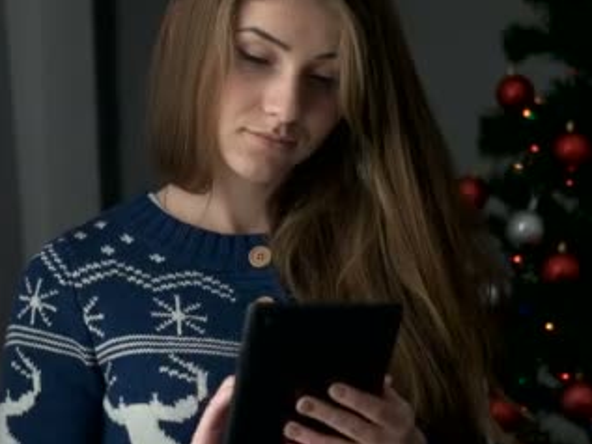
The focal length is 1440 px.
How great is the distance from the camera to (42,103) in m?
2.54

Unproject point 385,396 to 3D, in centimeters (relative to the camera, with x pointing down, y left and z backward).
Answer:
(16, -8, -132)

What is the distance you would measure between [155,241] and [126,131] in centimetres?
154

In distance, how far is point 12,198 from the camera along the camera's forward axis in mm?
2343

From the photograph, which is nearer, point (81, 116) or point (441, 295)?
point (441, 295)

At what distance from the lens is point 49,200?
99.6 inches

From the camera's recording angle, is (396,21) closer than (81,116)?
Yes

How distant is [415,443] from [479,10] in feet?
7.74

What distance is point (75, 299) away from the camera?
4.79ft

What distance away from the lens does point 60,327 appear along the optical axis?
1445 mm

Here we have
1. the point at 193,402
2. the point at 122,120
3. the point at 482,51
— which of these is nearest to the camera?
the point at 193,402

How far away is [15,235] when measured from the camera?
2.36 meters

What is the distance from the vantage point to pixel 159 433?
1.42m

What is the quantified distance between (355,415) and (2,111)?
1.14 metres

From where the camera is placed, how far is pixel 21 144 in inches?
96.6

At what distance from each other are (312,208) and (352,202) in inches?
1.8

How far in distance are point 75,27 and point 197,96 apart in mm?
1257

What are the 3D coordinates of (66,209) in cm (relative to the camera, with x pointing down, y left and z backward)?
(-2, 42, -259)

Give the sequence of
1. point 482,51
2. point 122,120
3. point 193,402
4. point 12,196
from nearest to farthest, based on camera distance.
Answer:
point 193,402, point 12,196, point 122,120, point 482,51

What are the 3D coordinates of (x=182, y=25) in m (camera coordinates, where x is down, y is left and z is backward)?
(-0.20, 0.12, -1.48)

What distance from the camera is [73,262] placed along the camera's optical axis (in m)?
1.48

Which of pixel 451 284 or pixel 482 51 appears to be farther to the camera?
pixel 482 51

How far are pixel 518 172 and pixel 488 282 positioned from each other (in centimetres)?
103
